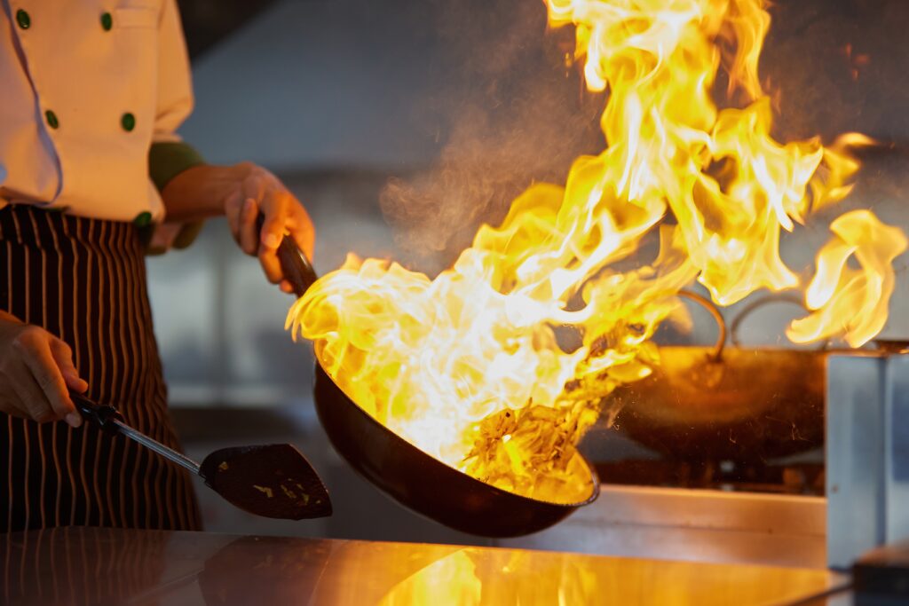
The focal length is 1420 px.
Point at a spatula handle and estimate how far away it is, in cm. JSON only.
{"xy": [120, 427], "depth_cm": 157.4}
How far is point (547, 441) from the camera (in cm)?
165.3
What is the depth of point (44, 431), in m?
1.837
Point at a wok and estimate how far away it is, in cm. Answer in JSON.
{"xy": [415, 463], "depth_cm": 153.2}
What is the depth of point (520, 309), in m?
1.889
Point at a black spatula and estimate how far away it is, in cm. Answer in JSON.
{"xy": [237, 469], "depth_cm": 156.6}
